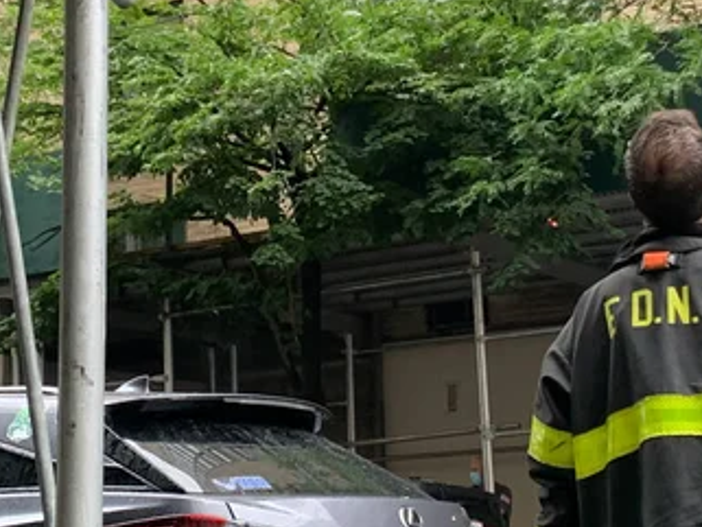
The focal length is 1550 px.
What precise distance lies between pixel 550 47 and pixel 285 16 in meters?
3.05

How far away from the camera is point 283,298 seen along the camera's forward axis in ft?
50.6

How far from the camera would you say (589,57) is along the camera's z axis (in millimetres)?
12464

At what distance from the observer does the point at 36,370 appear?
11.7ft

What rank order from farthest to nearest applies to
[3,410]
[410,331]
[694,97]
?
1. [410,331]
2. [694,97]
3. [3,410]

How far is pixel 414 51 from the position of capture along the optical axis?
45.0 feet

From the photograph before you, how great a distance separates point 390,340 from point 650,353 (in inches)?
668

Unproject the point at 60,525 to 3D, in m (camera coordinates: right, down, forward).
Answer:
(-0.59, 0.53, 3.16)

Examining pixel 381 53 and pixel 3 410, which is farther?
pixel 381 53

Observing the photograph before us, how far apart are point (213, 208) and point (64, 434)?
11339 millimetres

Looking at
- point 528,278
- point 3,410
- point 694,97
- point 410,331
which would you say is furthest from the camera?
point 410,331

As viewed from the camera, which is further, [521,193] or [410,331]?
[410,331]

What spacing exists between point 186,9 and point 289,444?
10.8 metres

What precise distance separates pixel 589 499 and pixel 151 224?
11.6 metres

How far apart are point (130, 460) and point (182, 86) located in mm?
9449

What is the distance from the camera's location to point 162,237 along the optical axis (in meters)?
15.5

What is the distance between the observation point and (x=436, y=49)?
44.9 feet

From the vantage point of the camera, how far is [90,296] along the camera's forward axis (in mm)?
3235

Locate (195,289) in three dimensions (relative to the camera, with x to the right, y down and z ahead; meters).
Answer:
(-1.55, 0.26, 15.47)

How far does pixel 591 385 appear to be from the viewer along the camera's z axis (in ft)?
12.0

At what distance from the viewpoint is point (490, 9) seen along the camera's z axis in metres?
13.7

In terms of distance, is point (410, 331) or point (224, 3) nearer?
point (224, 3)

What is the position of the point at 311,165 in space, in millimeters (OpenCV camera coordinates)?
(-356, -890, 14023)
